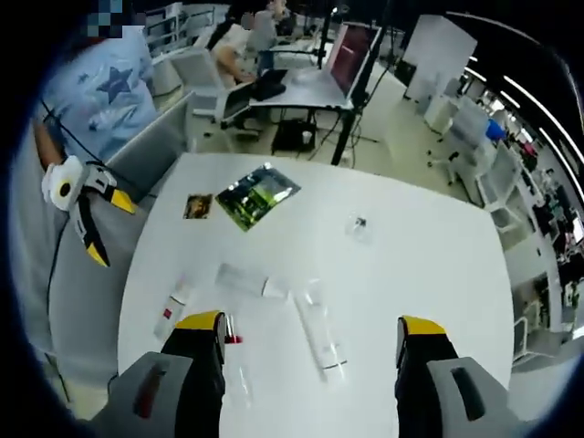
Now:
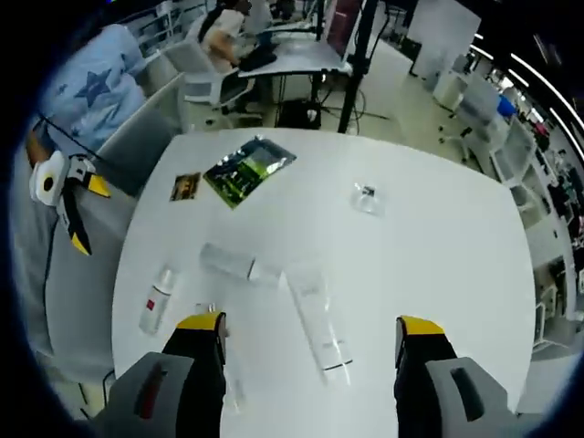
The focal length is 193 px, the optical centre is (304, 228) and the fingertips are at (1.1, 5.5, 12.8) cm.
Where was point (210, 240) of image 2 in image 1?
[225, 259]
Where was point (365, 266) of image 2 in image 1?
[357, 285]
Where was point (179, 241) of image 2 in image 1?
[194, 257]
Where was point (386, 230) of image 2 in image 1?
[376, 255]
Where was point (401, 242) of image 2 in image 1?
[388, 265]
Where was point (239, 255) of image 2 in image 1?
[253, 274]
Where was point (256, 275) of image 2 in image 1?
[269, 292]
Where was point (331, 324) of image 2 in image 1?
[328, 330]
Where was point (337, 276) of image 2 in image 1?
[334, 292]
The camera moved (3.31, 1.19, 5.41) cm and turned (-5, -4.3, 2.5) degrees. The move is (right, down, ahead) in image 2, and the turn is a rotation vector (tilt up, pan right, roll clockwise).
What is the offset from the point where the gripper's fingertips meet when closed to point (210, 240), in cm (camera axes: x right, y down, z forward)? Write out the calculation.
In image 1: (225, 259)
Lens distortion: too large to triangulate
Depth: about 28.0 cm
Right of the camera: about -14.8 cm
Down from the camera: about 1.8 cm
Offset = (right, down, depth) - fingertips = (-14.8, 1.8, 28.0) - (1.1, 5.5, 12.8) = (-15.9, -3.7, 15.2) cm
Between the fingers? no
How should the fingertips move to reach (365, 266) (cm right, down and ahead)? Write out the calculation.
In image 1: (357, 285)
Lens distortion: small
Without the rotation = (357, 285) rotated by (5, 4.3, -2.5) degrees = (374, 266)
Disparity in x = 374 - 365 = 9 px, too small to triangulate
Depth: about 27.7 cm
Right of the camera: about 9.2 cm
Down from the camera: about 5.7 cm
Offset = (right, down, depth) - fingertips = (9.2, 5.7, 27.7) - (1.1, 5.5, 12.8) = (8.1, 0.2, 14.9) cm
Between the fingers? no
